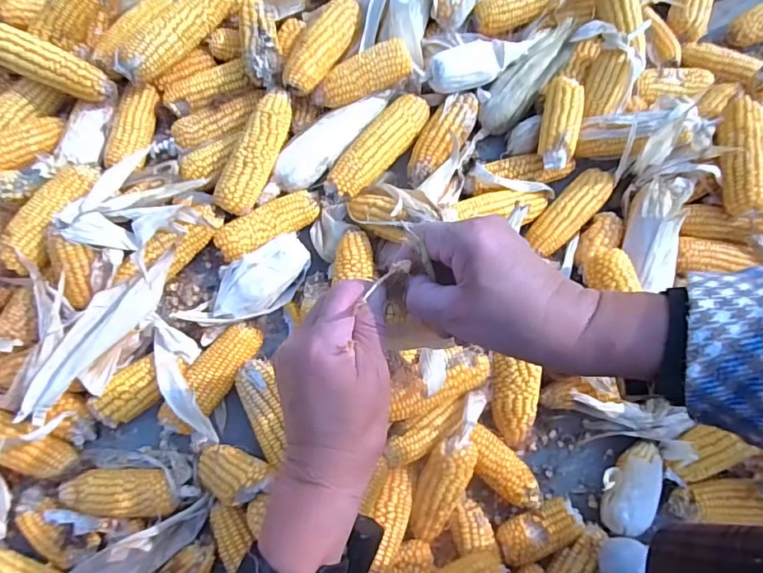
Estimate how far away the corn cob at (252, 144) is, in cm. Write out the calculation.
Edge pixels: (286, 91), (226, 211)
Actual size: about 16.1 cm
Size in pixels = sqrt((286 - 226)^2 + (211 - 91)^2) = 134 px
Focal length: about 500 px
Depth = focal length * actual size / size in pixels = 500 * 16.1 / 134 = 60.1 cm
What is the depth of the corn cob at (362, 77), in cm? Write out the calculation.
Edge pixels: (314, 101), (409, 53)
Actual size: about 13.3 cm
Size in pixels = sqrt((409 - 314)^2 + (101 - 53)^2) = 106 px
Depth = focal length * actual size / size in pixels = 500 * 13.3 / 106 = 62.7 cm
